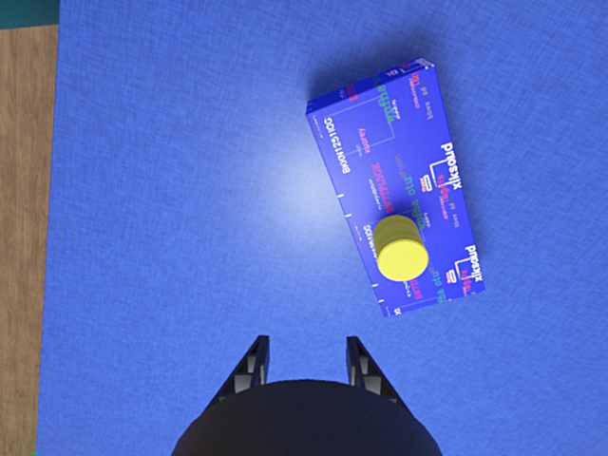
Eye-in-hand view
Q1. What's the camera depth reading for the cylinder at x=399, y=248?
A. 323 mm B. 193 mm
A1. A

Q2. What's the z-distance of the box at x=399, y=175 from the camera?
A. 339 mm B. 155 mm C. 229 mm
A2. A

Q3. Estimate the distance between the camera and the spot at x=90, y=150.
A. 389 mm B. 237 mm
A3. A

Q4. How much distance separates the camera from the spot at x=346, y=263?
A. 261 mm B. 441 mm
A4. B

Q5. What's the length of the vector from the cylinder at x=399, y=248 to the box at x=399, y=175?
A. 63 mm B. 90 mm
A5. A

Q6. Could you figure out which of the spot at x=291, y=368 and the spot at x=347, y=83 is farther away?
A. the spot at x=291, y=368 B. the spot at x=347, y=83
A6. A

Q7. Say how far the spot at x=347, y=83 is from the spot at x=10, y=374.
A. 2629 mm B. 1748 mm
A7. B

